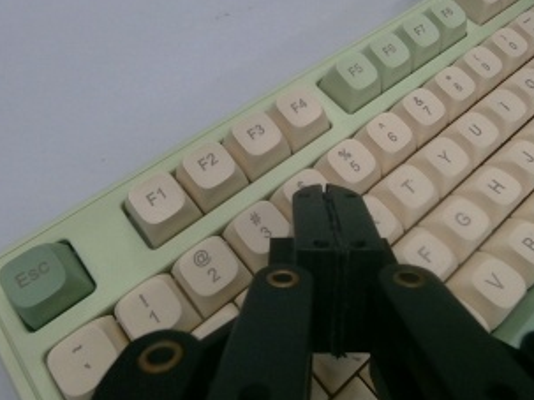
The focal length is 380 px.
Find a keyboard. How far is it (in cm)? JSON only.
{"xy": [476, 117], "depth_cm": 14.3}
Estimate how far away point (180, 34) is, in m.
0.21
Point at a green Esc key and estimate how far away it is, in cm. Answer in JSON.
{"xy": [46, 282], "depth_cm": 10.2}
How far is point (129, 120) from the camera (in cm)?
18.0
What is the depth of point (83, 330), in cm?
9.7
